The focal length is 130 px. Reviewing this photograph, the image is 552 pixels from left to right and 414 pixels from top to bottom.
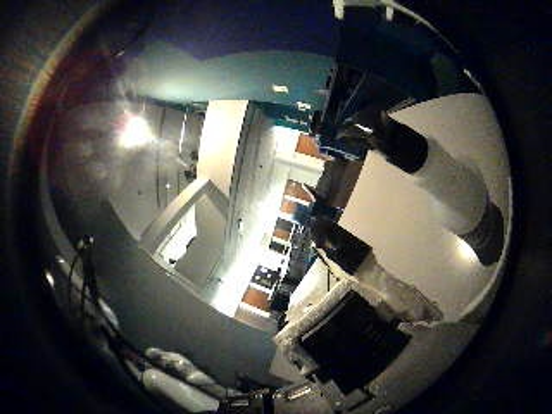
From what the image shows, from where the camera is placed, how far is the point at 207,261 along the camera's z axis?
4012 mm

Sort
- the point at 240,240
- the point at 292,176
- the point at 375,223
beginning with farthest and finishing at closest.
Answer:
the point at 292,176 → the point at 240,240 → the point at 375,223

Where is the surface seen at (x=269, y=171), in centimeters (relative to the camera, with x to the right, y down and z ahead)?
(-20.1, -155.9, 618.0)

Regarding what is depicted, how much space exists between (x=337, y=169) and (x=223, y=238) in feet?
14.437

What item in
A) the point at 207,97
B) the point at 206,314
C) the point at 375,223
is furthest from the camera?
the point at 207,97

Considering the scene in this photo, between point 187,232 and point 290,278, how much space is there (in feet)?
14.779

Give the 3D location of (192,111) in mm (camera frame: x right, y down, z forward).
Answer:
(-3105, -3531, 3764)

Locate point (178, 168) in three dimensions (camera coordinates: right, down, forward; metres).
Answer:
(-3.564, -1.342, 4.112)

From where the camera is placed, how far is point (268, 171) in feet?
19.615

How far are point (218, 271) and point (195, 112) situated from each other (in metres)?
6.009

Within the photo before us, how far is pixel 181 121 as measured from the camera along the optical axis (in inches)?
148.75

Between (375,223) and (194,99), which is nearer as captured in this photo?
(375,223)

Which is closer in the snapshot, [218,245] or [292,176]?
[218,245]

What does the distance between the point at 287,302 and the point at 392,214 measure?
2.841 metres

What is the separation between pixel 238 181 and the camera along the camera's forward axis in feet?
13.136

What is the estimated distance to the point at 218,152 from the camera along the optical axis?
11.614 feet

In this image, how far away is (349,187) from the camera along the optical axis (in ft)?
9.606

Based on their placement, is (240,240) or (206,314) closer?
(206,314)

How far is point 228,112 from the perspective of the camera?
3136mm

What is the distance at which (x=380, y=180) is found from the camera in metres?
0.420

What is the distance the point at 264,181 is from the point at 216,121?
3.258 m

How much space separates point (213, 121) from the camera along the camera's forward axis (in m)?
3.345

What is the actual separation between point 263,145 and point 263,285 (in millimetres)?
6261
